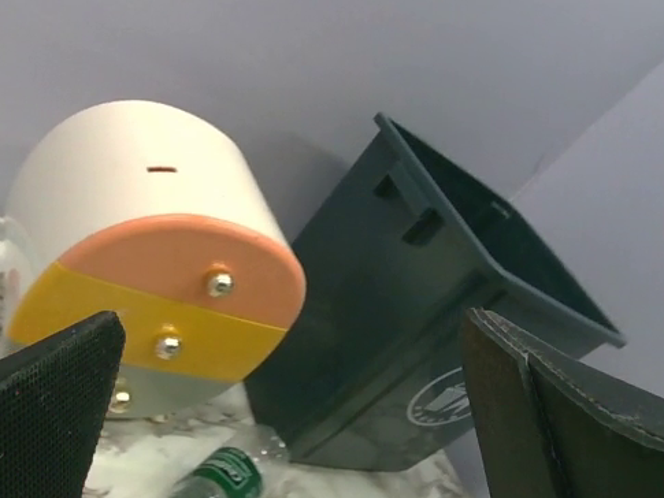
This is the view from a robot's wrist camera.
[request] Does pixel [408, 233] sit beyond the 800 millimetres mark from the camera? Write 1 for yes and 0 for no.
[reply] 0
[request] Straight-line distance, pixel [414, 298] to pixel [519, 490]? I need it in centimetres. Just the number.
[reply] 45.6
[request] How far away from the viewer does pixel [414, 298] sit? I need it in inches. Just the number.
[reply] 22.2
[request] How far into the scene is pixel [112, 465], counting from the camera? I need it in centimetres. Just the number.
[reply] 52.5
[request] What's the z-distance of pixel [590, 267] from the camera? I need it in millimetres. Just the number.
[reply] 909
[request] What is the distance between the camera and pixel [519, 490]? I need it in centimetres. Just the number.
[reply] 11.1
